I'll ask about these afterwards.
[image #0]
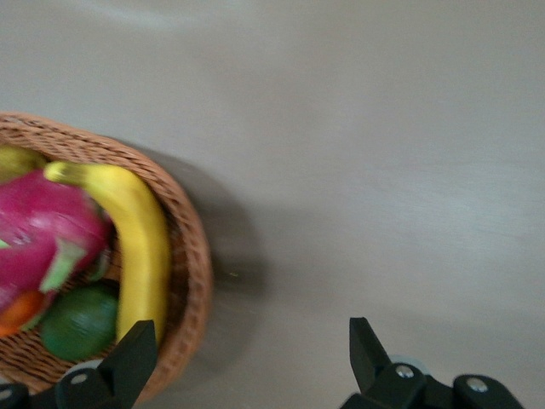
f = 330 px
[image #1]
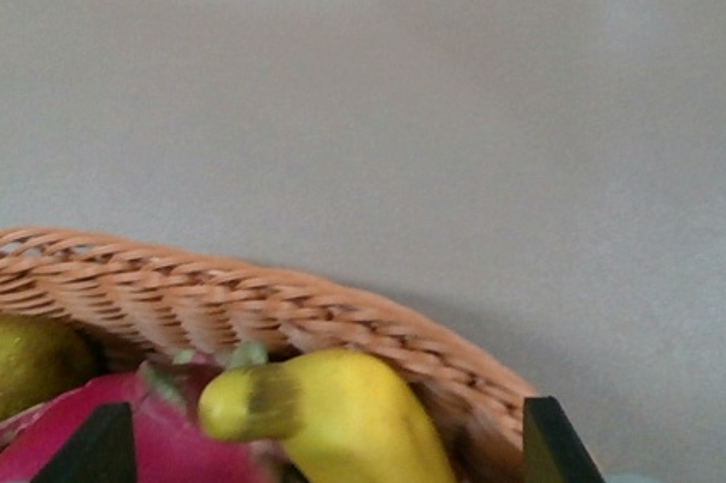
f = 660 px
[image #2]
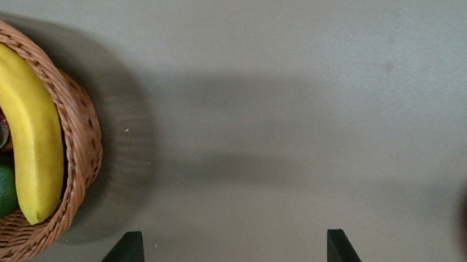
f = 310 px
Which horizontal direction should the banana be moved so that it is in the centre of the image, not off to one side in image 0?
Right.
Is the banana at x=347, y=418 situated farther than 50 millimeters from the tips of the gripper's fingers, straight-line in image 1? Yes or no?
No.
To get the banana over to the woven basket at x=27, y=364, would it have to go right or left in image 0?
Left.
